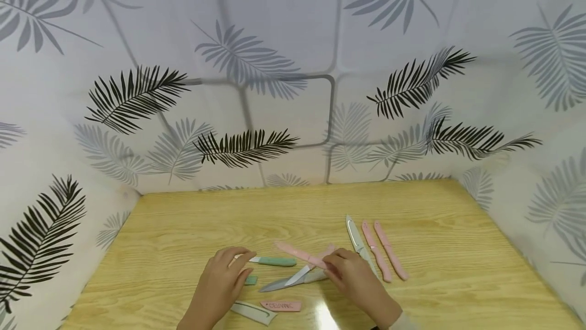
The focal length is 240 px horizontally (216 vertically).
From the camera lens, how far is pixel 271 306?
479 millimetres

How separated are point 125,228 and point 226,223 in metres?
0.284

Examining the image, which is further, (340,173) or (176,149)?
(340,173)

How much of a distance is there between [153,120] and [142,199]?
338 mm

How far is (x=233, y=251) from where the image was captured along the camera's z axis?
1.437 feet

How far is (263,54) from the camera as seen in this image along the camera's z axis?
433mm

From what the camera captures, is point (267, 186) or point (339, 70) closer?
point (339, 70)

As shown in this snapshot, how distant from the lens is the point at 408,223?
62.8 centimetres

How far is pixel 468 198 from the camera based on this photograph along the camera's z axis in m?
0.692

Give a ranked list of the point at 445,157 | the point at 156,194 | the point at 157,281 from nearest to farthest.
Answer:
the point at 157,281 < the point at 445,157 < the point at 156,194

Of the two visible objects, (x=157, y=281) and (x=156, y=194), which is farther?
(x=156, y=194)

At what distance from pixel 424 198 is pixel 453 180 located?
138 mm

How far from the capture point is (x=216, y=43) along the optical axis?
413 millimetres

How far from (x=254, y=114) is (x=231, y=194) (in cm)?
32.5

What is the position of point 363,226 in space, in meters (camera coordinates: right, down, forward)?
(0.187, 0.176, 0.618)

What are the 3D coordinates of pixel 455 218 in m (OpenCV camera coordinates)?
(0.435, 0.157, 0.631)

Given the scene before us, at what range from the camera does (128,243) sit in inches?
24.04

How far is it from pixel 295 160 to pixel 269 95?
0.220 m

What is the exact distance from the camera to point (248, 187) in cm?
75.3

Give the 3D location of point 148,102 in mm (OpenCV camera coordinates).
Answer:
(-308, -150, 509)

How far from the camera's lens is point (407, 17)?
38.6cm

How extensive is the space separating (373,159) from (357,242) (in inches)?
9.74

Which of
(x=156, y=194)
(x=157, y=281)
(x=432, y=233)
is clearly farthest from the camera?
(x=156, y=194)
